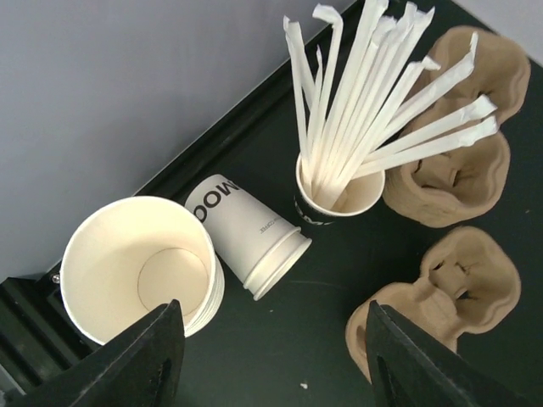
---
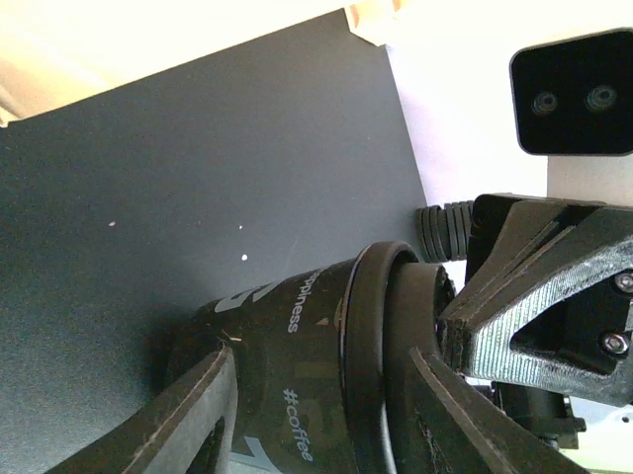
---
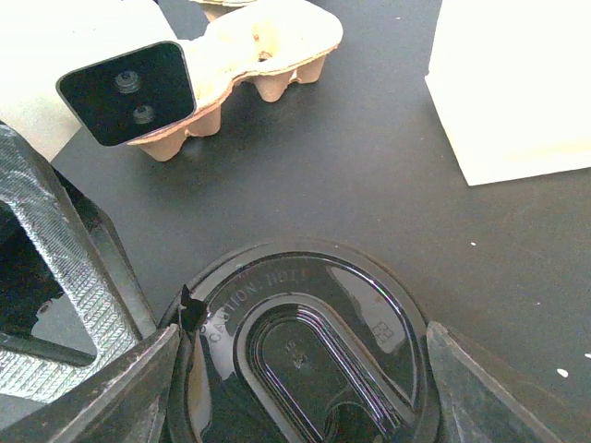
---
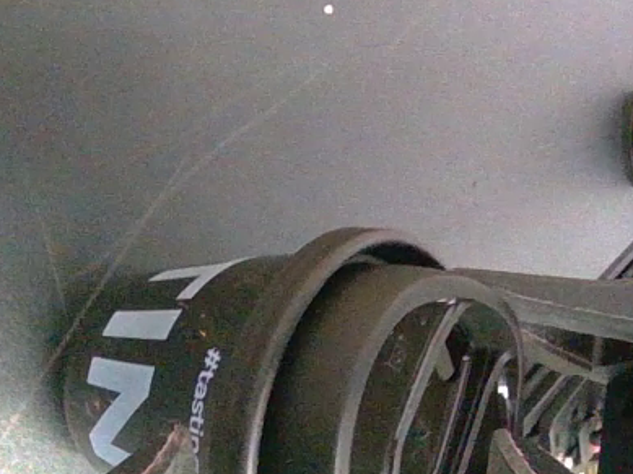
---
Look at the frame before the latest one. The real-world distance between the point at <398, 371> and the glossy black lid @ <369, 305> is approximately 1.9cm.
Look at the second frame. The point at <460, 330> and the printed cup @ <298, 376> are 4.7cm apart.
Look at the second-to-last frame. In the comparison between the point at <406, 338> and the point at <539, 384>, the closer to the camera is the point at <406, 338>.
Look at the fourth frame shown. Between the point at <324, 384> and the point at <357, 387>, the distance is 0.6cm.
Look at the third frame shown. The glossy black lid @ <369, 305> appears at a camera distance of 10.0cm.
